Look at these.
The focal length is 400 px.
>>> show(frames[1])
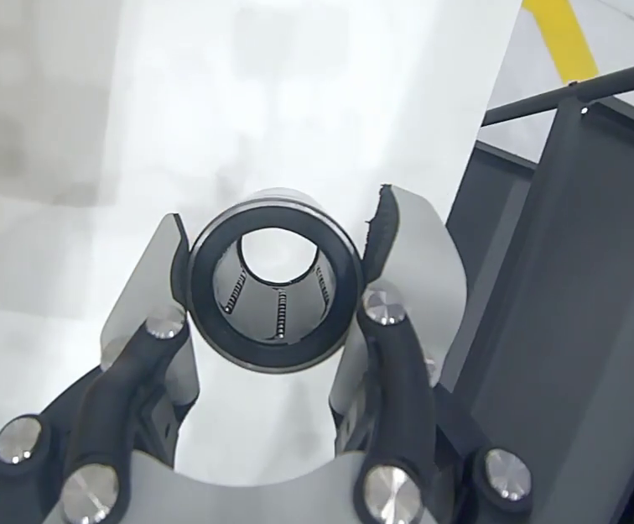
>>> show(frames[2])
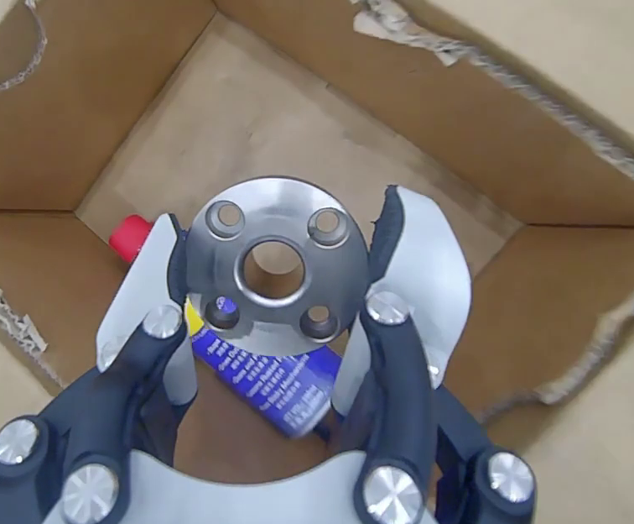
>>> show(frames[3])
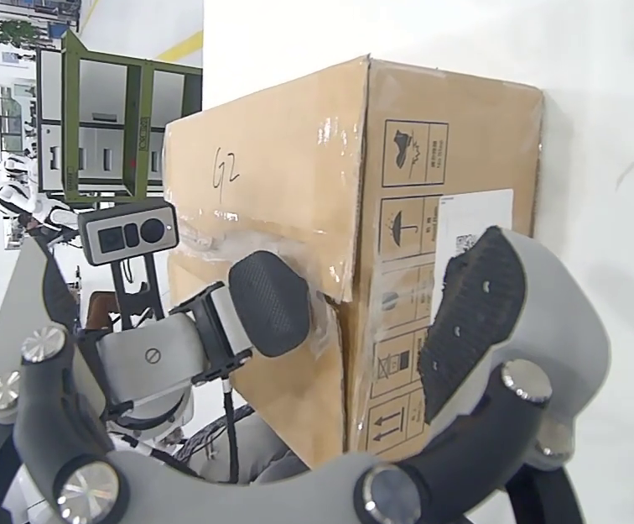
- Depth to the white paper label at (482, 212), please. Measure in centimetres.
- About 25.6 centimeters from the camera.
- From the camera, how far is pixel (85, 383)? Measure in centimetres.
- 8.3 centimeters, roughly.
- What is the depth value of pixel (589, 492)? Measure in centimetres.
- Maybe 29.4 centimeters.
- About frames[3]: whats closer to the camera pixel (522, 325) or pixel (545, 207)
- Pixel (522, 325) is closer.
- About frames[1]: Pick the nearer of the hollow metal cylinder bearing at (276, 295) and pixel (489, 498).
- Looks like pixel (489, 498).
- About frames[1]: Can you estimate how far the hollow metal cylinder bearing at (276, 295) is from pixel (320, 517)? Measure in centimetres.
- I get 7.4 centimeters.
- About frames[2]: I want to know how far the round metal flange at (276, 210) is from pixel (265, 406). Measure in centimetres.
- Roughly 19.9 centimeters in a straight line.
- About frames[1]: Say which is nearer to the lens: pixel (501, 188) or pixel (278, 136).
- Closer: pixel (278, 136)
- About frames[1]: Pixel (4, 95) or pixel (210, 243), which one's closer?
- Pixel (210, 243) is closer.
